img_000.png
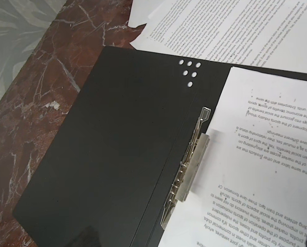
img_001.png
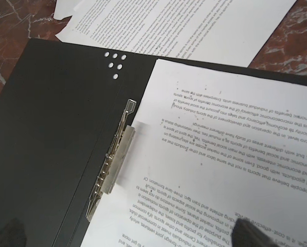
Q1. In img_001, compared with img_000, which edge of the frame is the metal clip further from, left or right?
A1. right

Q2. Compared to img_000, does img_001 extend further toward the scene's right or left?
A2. right

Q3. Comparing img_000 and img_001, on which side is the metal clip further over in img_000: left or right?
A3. right

